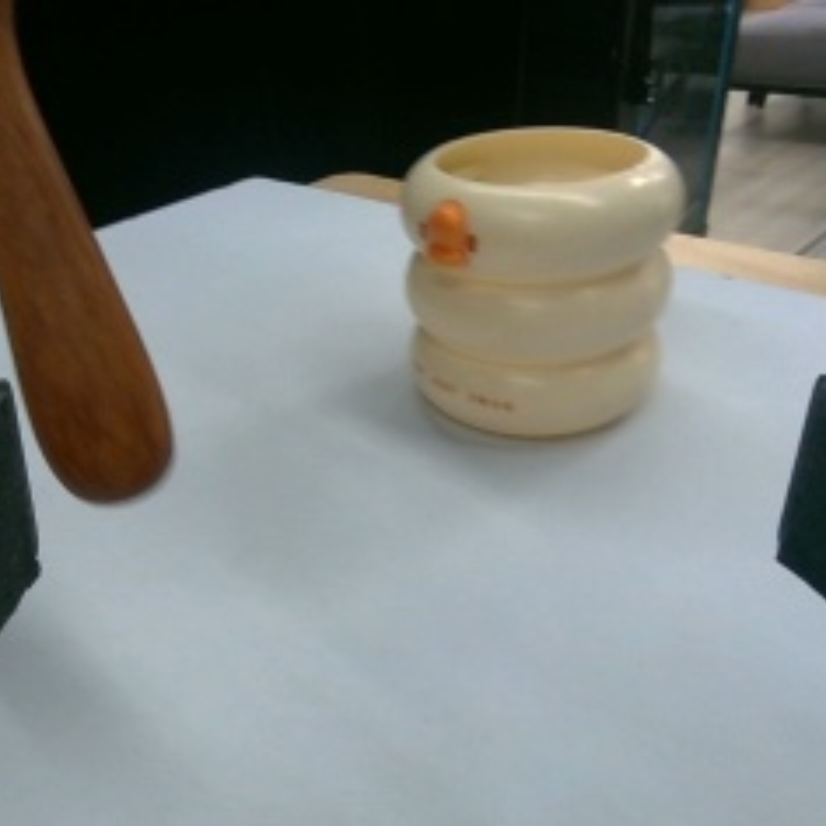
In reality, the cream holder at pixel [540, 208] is 98 millimeters wide.
